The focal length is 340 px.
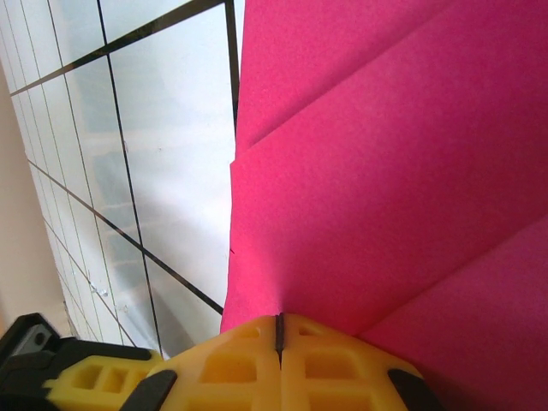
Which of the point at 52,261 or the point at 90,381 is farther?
the point at 52,261

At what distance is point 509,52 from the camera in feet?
0.141

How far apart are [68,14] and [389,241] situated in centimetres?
21.8

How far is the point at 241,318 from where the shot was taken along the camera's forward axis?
0.112 meters

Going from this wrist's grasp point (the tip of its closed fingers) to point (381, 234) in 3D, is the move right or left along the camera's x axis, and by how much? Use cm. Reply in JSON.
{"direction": "right", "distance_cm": 1.8}

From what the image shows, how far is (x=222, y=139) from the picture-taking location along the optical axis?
99 mm

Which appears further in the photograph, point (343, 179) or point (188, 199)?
point (188, 199)

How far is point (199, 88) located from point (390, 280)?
0.076 meters

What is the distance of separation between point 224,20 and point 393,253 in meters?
0.069

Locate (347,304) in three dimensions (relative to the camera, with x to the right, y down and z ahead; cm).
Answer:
(1.6, 2.1, 7.4)

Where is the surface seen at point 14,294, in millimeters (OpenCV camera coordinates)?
(-474, 155, 611)

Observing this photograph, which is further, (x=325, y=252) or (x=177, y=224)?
(x=177, y=224)

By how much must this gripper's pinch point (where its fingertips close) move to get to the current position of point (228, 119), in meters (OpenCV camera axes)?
(-0.015, -0.059, 0.001)

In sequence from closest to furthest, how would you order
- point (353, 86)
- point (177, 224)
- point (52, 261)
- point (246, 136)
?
point (353, 86), point (246, 136), point (177, 224), point (52, 261)

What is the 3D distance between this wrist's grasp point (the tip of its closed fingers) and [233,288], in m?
0.025

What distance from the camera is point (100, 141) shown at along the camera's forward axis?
0.648ft

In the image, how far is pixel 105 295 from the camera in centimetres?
30.5

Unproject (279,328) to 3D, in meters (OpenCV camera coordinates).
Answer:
(0.001, 0.028, 0.080)

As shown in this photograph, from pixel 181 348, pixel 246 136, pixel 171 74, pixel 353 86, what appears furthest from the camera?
pixel 181 348

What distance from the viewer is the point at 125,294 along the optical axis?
242 millimetres

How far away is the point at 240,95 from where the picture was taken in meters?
0.085

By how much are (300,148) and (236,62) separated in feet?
0.101

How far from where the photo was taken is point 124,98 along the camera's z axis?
15.0 cm

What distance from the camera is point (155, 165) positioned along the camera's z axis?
0.464ft

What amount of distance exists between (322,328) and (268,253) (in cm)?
2.4

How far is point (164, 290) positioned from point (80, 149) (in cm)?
14.0

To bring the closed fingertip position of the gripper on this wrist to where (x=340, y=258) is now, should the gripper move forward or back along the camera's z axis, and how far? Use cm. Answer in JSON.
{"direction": "back", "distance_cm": 2.1}
